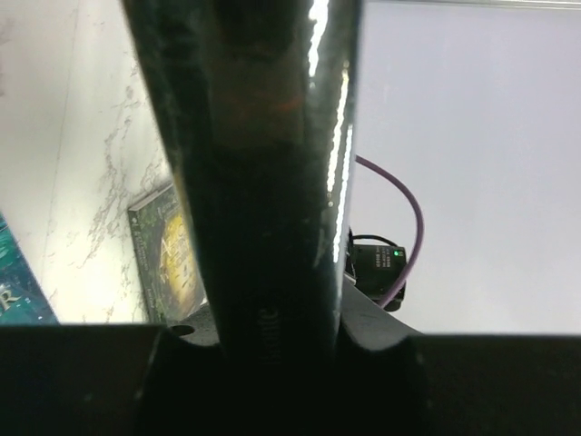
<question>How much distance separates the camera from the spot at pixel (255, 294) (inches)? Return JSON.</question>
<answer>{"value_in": 2.5}</answer>
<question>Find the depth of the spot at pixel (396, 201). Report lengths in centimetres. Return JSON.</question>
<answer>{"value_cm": 79.7}</answer>
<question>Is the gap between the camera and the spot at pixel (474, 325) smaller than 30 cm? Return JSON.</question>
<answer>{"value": false}</answer>
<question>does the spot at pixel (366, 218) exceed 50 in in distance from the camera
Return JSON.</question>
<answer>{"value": false}</answer>
